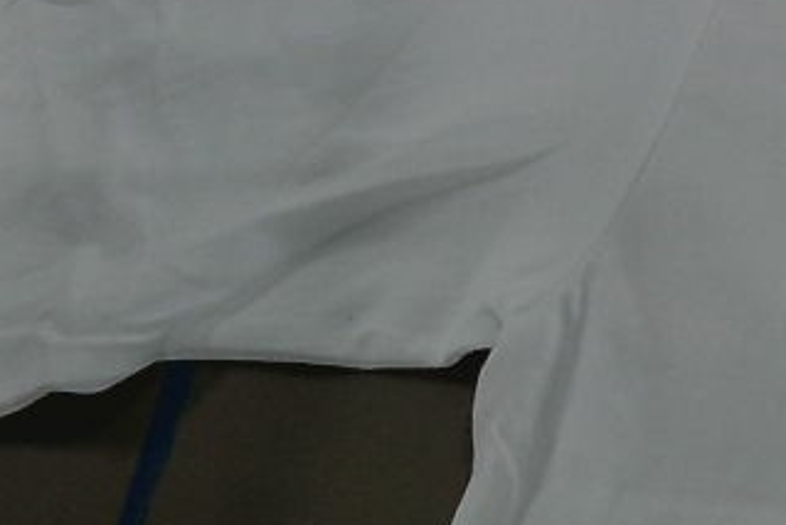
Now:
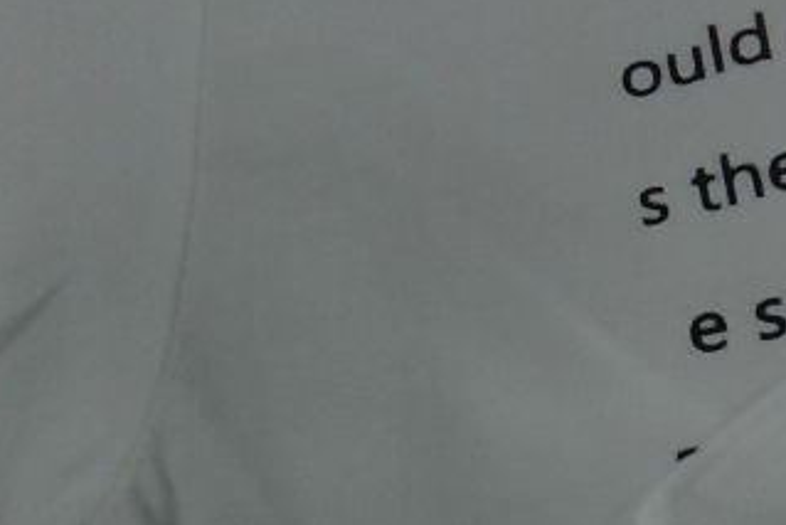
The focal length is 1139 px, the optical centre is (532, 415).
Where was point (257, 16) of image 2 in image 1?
[754, 13]
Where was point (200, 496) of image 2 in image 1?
[605, 315]
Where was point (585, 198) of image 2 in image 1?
out of view
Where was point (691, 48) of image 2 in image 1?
out of view
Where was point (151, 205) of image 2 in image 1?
[636, 116]
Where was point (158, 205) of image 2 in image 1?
[641, 118]
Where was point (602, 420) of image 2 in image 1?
out of view
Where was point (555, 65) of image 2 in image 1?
out of view
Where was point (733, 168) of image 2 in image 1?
out of view
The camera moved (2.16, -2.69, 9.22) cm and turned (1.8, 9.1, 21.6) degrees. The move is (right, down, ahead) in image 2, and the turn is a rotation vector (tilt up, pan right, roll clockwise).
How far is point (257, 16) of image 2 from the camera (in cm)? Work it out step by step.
Same point in image 1: (754, 13)
Lens distortion: small
With the camera's turn undone = (754, 13) rotated by (-1.8, -9.1, -21.6) degrees = (420, 36)
Disparity in x = 420 - 257 = 163 px
Pixels from centre = 420 - 532 = -112 px
Depth = (focal length × move right - pixels from centre × move ahead) / disparity = (1139 × 2.16 - (-112) × 9.22) / 163 = (2460.24 - (-1032.64)) / 163 = 3492.88 / 163 = 21.4 cm
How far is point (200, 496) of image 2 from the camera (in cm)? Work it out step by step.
Same point in image 1: (605, 315)
Lens distortion: small
With the camera's turn undone = (605, 315) rotated by (-1.8, -9.1, -21.6) degrees = (393, 364)
Disparity in x = 393 - 200 = 193 px
Pixels from centre = 393 - 532 = -139 px
Depth = (focal length × move right - pixels from centre × move ahead) / disparity = (1139 × 2.16 - (-139) × 9.22) / 193 = (2460.24 - (-1281.58)) / 193 = 3741.82 / 193 = 19.4 cm
